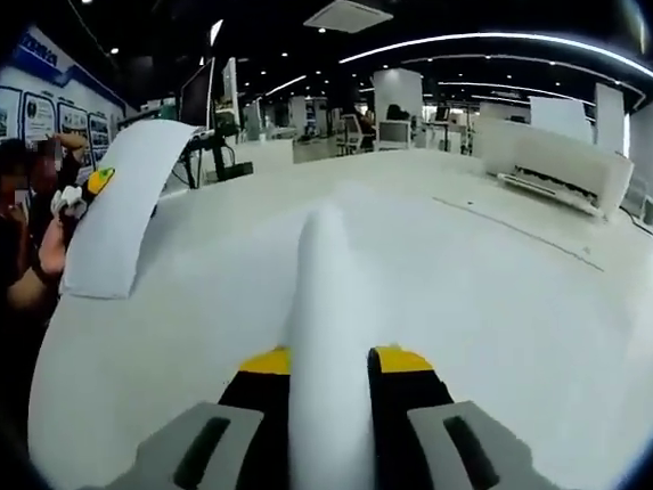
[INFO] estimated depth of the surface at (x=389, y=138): 272.2cm
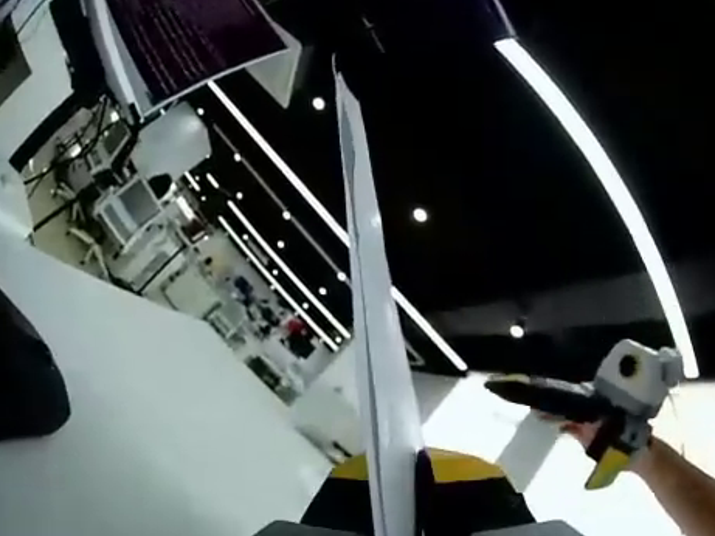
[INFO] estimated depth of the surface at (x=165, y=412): 23.8cm
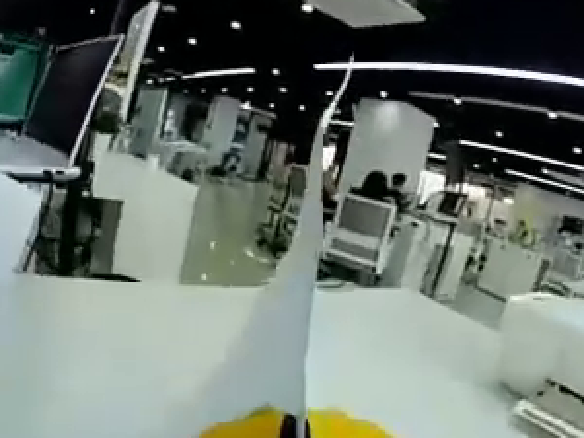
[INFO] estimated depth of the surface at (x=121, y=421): 25.4cm
